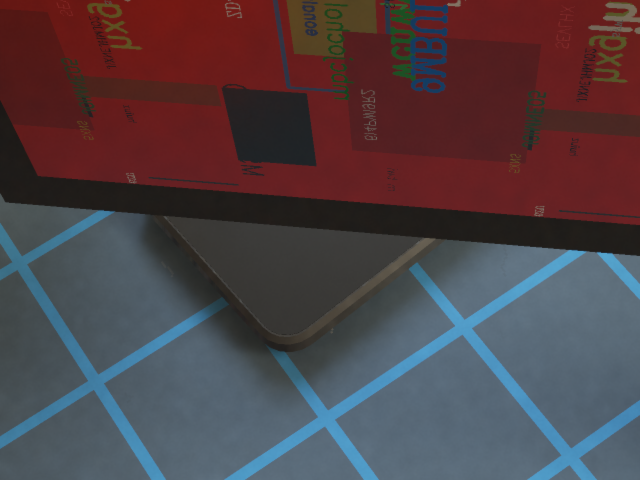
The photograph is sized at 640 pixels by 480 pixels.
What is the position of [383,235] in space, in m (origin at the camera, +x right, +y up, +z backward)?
(0.017, 0.001, -0.356)

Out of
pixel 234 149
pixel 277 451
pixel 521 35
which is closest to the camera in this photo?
pixel 521 35

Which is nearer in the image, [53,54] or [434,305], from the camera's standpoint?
[53,54]

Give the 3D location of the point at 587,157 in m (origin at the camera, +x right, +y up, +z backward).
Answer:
(0.039, 0.012, -0.188)

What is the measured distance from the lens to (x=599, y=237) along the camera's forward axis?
209mm

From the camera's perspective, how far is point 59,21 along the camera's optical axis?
176mm

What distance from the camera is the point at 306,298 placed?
1.144 feet

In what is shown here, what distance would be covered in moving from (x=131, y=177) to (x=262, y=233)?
14.9cm

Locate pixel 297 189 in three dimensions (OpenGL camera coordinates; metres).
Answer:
(-0.004, 0.008, -0.207)

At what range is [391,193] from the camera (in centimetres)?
20.5

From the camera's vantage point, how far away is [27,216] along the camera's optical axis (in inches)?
14.83

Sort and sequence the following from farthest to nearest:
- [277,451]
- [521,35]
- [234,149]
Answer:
[277,451]
[234,149]
[521,35]

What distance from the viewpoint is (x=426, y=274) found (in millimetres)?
359

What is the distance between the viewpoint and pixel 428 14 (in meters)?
0.16

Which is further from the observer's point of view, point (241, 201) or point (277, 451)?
point (277, 451)

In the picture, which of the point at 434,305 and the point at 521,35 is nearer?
the point at 521,35

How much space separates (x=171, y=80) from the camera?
0.607ft

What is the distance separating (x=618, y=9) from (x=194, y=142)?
70mm

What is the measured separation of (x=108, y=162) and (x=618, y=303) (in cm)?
18.5

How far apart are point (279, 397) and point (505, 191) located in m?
0.16

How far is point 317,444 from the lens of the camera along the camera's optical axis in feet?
1.11

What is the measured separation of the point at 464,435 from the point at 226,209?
141 millimetres

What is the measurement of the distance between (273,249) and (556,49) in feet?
0.64
